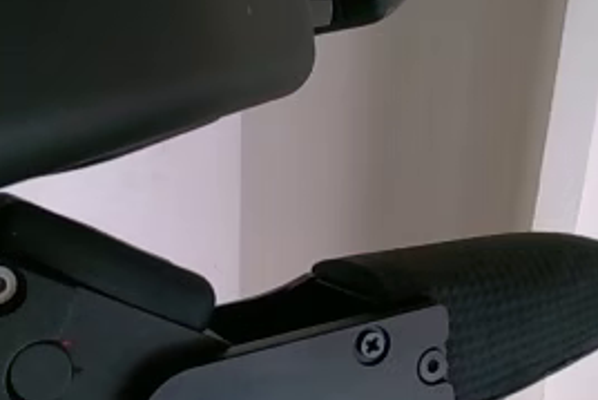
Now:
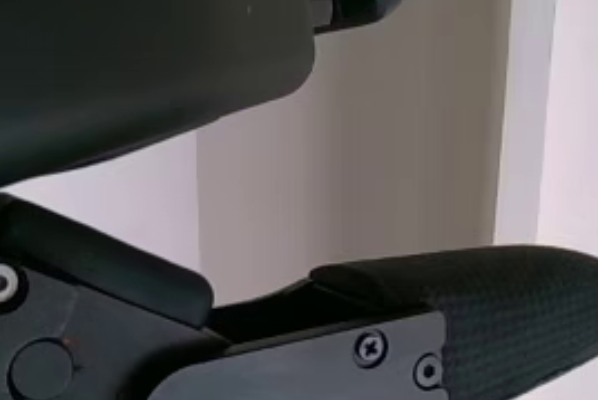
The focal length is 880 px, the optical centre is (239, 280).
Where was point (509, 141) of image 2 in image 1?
[568, 49]
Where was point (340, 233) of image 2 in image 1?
[379, 141]
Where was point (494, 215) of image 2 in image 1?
[545, 128]
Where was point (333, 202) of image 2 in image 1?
[374, 108]
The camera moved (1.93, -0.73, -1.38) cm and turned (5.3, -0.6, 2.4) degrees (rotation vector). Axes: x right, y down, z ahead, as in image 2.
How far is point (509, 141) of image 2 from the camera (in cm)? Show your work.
Same point in image 1: (568, 49)
Lens distortion: small
Without the rotation = (568, 49) rotated by (-5.3, 0.6, -2.4) degrees = (564, 120)
Shift in x = 564 - 509 = 55 px
Pixels from centre = 564 - 239 = 325 px
Depth = (focal length × move right - pixels from centre × move ahead) / shift = (880 × 1.93 - 325 × (-1.38)) / 55 = (1698.4 - (-448.5)) / 55 = 2146.9 / 55 = 39.0 cm
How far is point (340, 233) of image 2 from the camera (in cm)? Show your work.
Same point in image 1: (379, 141)
Lens distortion: small
Without the rotation = (379, 141) rotated by (-5.3, 0.6, -2.4) degrees = (383, 217)
Shift in x = 383 - 340 = 43 px
Pixels from centre = 383 - 239 = 144 px
Depth = (focal length × move right - pixels from centre × move ahead) / shift = (880 × 1.93 - 144 × (-1.38)) / 43 = (1698.4 - (-198.72)) / 43 = 1897.12 / 43 = 44.1 cm
